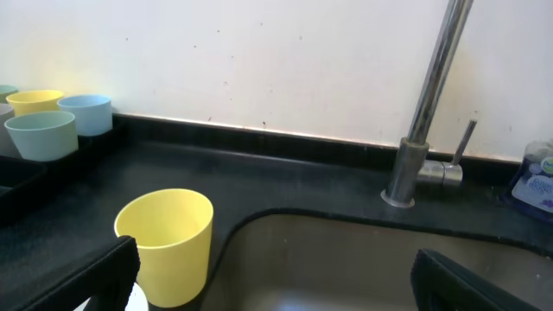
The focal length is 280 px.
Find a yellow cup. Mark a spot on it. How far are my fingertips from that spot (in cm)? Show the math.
Where the fingertips would meet: at (275, 245), depth ≈ 9.9 cm
Yellow cup: at (166, 218), depth ≈ 27.3 cm
Forward = object depth - fingertip depth = 27.3 - 9.9 = 17.4 cm
Right of the fingertips ≈ -10.5 cm
Down from the fingertips ≈ 2.8 cm
Total distance = √(forward² + right² + down²) = √(17.4² + (-10.5)² + 2.8²) = 20.5 cm
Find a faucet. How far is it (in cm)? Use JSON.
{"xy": [416, 169], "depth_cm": 38.4}
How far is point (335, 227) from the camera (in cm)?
38.3
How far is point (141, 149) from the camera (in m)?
0.515
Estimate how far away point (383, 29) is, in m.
0.417
